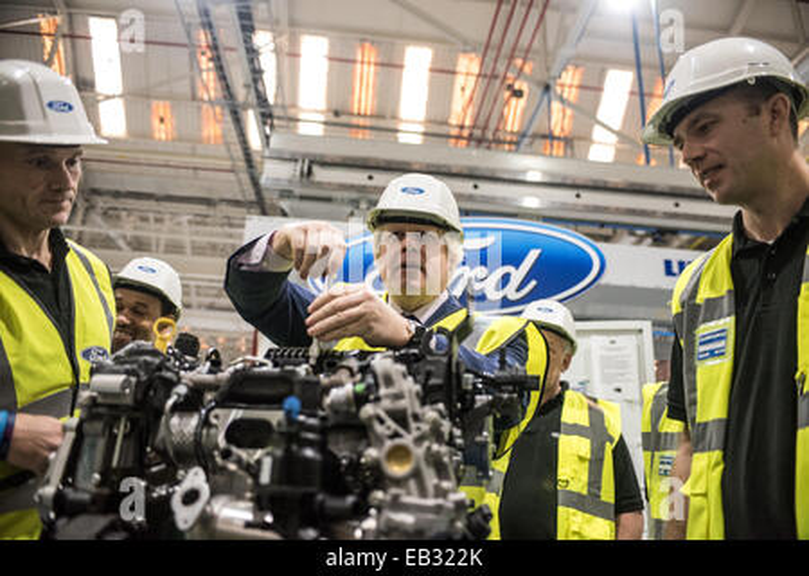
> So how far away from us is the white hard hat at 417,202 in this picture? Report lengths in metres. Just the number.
1.68
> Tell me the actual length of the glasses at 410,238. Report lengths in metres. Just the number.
0.15
